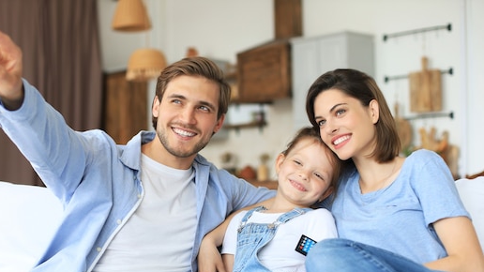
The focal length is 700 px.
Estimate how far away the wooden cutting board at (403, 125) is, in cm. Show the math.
Edge pixels: (395, 101), (406, 154)
True size ≈ 39.9 cm
Size in the image = sqrt((406 - 395)^2 + (154 - 101)^2) = 54 px
Distance = focal length * true size / size in the image = 700 * 39.9 / 54 = 517.2 cm
